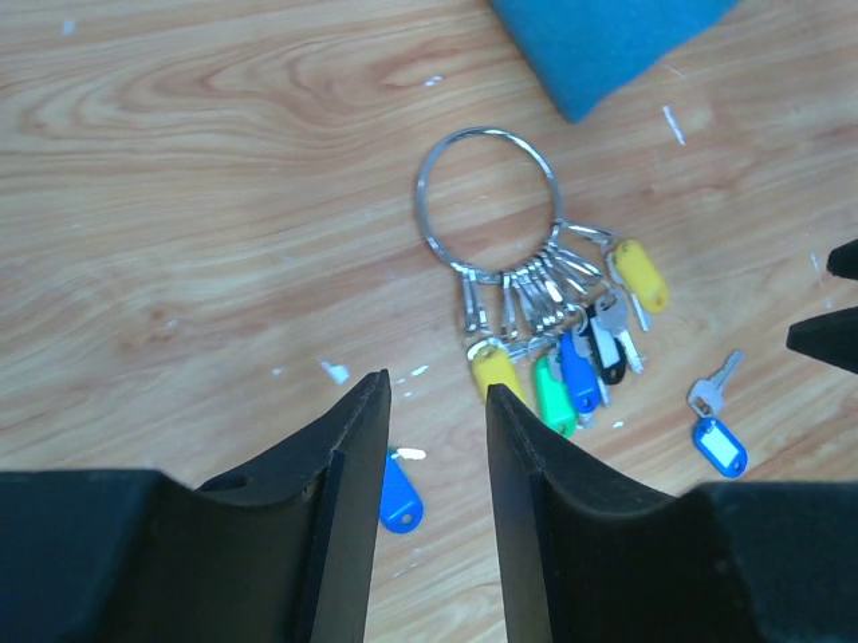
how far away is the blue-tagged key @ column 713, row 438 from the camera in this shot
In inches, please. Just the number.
12.7

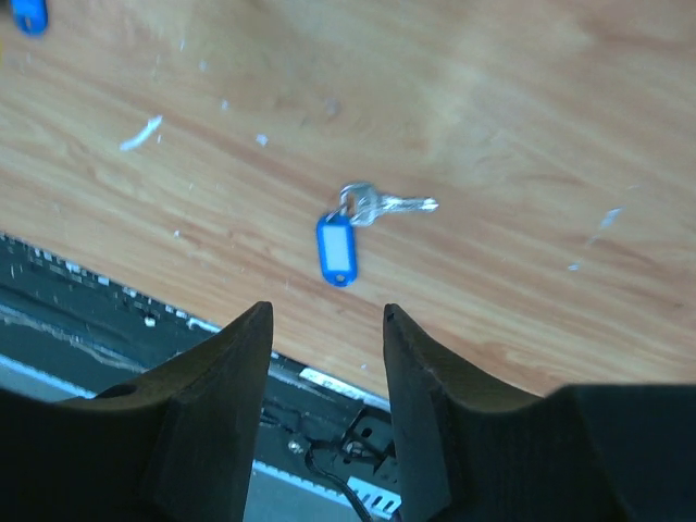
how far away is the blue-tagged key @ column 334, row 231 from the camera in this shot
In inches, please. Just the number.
9.7

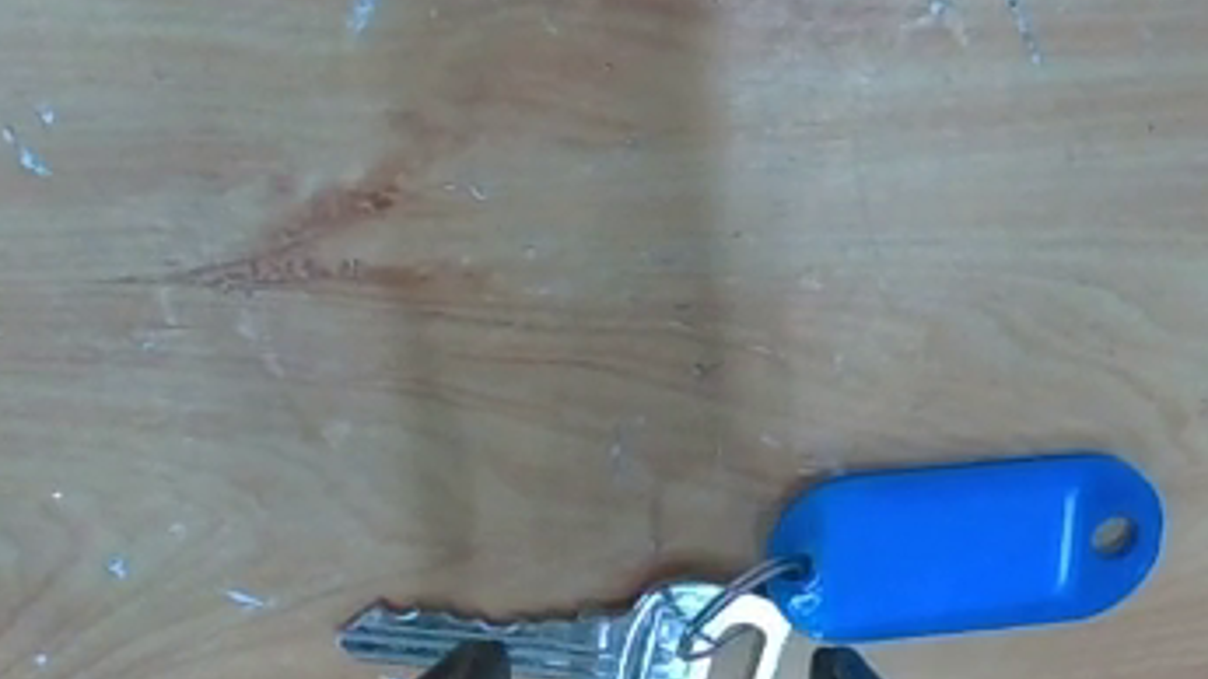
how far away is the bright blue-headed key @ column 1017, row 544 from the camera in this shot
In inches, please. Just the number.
6.4

